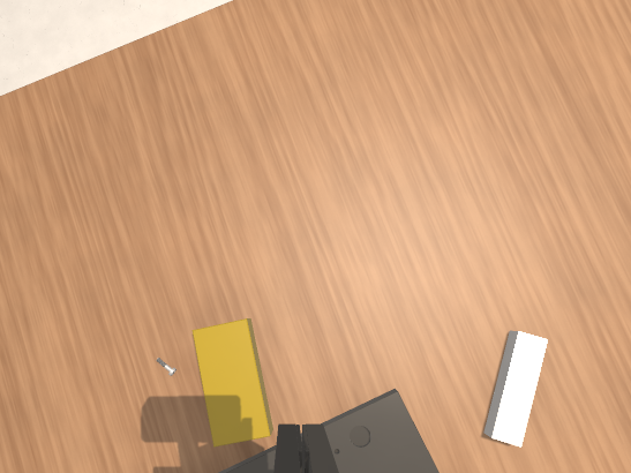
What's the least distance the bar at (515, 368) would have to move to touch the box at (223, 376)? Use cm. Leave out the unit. 17.4
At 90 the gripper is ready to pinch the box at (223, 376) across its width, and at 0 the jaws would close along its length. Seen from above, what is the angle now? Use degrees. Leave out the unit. 78
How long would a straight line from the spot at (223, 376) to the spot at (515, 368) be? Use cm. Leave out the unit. 23.4
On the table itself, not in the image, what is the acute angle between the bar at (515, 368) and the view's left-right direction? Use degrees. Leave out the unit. 74
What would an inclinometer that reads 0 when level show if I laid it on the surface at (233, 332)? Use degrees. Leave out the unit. 0
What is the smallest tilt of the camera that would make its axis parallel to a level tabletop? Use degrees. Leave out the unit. 80
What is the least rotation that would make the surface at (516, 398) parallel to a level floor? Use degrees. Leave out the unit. 0
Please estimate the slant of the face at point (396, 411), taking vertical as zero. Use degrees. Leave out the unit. 90
